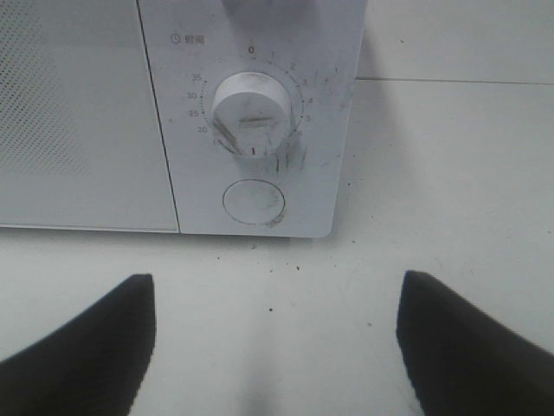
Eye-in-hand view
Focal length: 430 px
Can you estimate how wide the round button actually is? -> 3.5 cm
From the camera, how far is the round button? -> 24.7 cm
